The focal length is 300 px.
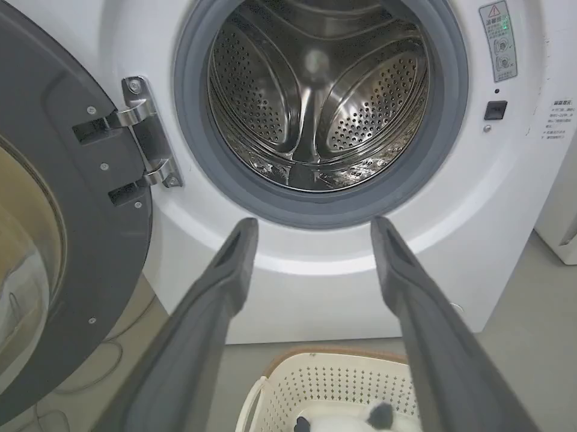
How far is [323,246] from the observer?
468 millimetres

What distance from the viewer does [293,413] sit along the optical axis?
52.0 cm

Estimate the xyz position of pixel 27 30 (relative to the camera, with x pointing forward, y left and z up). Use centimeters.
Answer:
(24.9, 21.6, 15.3)

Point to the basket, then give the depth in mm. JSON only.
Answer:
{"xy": [329, 378], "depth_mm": 496}

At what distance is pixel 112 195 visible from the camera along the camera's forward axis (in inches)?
13.67

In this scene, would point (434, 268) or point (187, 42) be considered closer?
point (187, 42)

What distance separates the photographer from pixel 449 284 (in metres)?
0.476

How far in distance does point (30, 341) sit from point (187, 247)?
8.22 inches

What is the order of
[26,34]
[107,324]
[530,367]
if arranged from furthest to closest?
[530,367] → [107,324] → [26,34]

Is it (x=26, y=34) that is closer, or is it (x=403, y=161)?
(x=26, y=34)

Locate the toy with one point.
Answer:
(347, 420)

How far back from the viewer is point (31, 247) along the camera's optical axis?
272mm

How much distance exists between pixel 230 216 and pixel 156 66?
21.0 cm

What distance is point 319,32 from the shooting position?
0.606m

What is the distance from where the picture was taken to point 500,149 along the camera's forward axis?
0.344 metres

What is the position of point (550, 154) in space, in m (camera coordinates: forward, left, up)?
(0.322, -0.321, 0.076)

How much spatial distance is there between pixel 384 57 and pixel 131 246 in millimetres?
612

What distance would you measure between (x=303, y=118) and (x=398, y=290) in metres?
0.706

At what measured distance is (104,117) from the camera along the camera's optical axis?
0.318 metres
